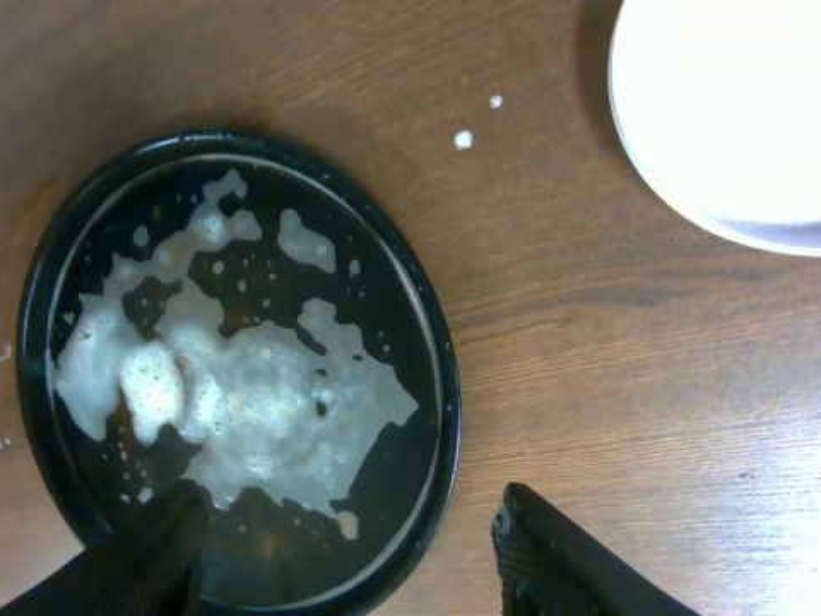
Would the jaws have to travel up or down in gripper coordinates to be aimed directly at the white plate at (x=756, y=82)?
It's up.

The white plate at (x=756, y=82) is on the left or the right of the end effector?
That's right.

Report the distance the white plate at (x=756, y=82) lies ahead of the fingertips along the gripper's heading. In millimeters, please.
221 millimeters from the fingertips.

